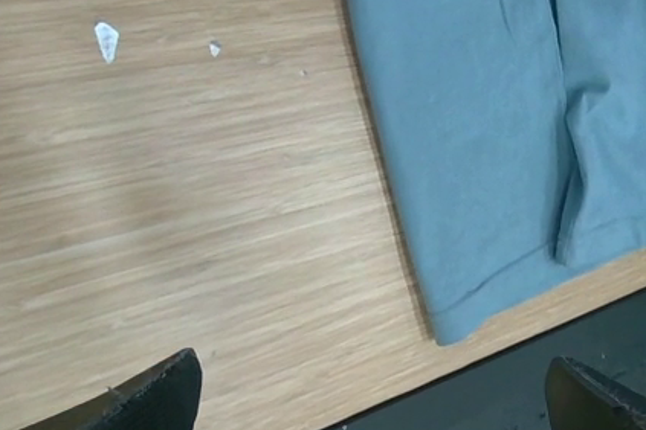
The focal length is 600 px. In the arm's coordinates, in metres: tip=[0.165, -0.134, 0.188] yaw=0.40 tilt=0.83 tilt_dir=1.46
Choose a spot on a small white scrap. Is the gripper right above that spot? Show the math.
Small white scrap: at (106, 34)
Where the gripper would land: (211, 265)
Gap right in the image ≈ -0.042 m
Gap up in the image ≈ 0.106 m
Image right, in the arm's axes = (cos(yaw), sin(yaw)) = (cos(0.40), sin(0.40)) = (0.921, 0.389)
Image up, in the arm's axes = (-sin(yaw), cos(yaw)) = (-0.389, 0.921)
Move = gap right · image right + gap up · image up = -0.042 · (0.921, 0.389) + 0.106 · (-0.389, 0.921) = (-0.080, 0.081) m
Target = tip + move = (0.165, -0.134) + (-0.080, 0.081) = (0.085, -0.053) m
Length of the move = √((-0.080)² + 0.081²) = 0.114 m
Lined up (within 0.02 m)? 0.114 ≥ 0.02, so no
